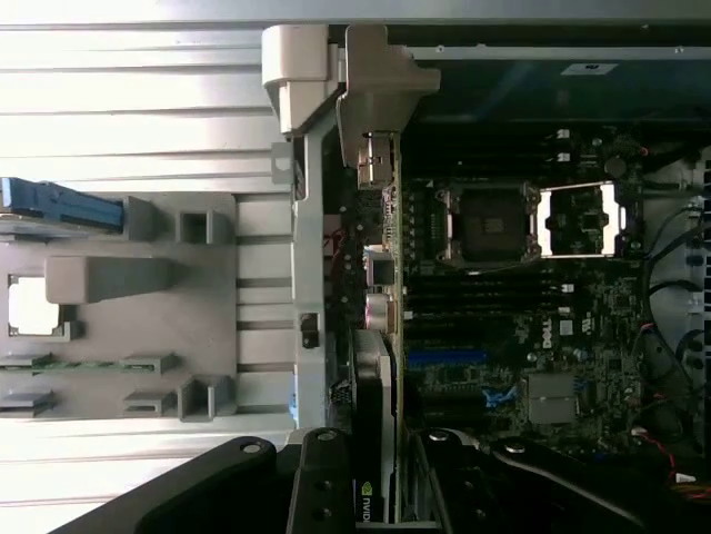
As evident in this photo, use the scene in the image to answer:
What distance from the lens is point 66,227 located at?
1.053 ft

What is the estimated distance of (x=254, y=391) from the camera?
41.4cm

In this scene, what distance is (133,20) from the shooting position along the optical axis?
0.40 m

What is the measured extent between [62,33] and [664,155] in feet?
1.90

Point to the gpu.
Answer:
(373, 388)

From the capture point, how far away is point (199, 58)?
0.41 meters

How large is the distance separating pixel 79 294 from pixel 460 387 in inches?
12.25

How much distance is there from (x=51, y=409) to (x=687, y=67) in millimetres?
566

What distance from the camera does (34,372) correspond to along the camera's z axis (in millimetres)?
377

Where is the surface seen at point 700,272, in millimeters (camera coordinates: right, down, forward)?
(328, 0, 410)

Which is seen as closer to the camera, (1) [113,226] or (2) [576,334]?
(1) [113,226]

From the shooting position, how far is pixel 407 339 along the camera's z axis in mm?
397

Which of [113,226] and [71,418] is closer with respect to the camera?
[113,226]

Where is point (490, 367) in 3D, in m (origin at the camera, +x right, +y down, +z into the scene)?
(0.124, 0.088, 0.400)

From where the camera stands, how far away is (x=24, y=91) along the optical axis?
40.4cm

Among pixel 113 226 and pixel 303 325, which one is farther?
pixel 113 226

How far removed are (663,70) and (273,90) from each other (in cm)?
24.5

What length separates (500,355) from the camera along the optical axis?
400 millimetres
